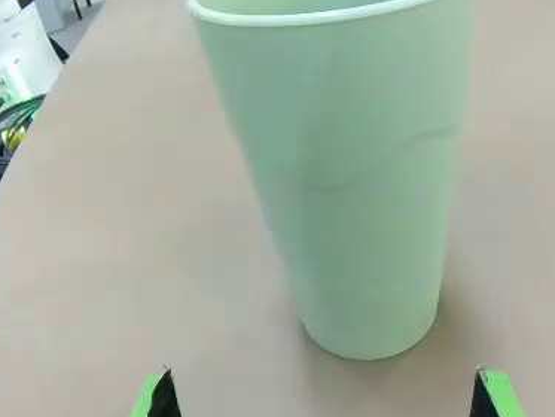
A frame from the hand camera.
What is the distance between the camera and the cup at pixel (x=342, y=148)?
The cup at pixel (x=342, y=148) has a depth from the camera of 0.148 meters.
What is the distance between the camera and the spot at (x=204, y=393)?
The spot at (x=204, y=393) has a depth from the camera of 0.233 meters.
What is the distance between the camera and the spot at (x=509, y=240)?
The spot at (x=509, y=240) has a depth from the camera of 0.266 meters.
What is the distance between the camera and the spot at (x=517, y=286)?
The spot at (x=517, y=286) has a depth from the camera of 0.243 meters.
